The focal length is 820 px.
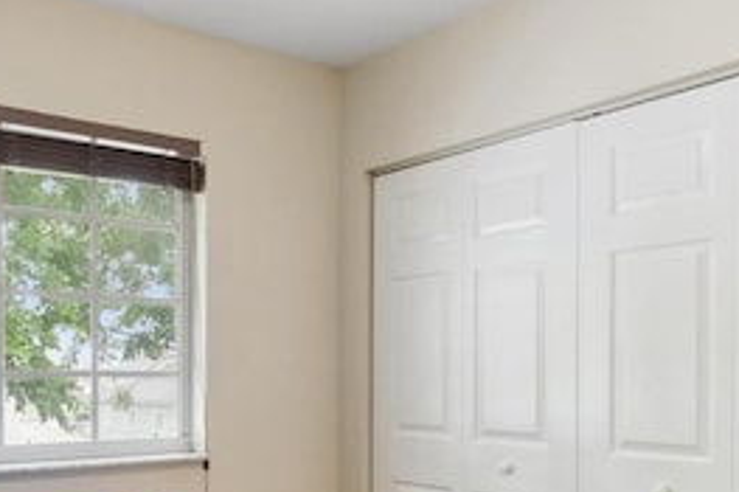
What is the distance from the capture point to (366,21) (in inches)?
122

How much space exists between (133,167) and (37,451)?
3.44 ft

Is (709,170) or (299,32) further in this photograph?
(299,32)

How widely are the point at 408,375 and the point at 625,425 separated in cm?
86

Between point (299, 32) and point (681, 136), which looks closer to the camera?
point (681, 136)

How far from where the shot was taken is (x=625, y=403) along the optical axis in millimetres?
2523

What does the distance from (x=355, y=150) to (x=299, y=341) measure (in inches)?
31.9

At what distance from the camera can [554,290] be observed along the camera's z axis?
2.73 meters

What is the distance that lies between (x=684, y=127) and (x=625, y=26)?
36 centimetres

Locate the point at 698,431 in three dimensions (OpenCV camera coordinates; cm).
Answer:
(88, 52, 236)

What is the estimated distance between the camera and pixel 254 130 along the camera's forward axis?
10.6 ft

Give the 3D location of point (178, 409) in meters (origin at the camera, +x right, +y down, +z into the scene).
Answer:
(-0.72, 0.61, 2.95)

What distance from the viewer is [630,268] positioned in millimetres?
2560

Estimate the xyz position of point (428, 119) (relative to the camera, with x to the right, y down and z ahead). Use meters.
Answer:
(0.19, -0.44, 3.16)

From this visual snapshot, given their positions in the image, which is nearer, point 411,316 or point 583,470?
point 583,470

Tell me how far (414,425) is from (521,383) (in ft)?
1.64

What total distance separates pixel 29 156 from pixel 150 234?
545 mm

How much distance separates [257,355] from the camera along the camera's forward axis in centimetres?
309

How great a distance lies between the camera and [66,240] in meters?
2.77

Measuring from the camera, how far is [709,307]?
239 centimetres

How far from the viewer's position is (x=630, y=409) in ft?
8.22
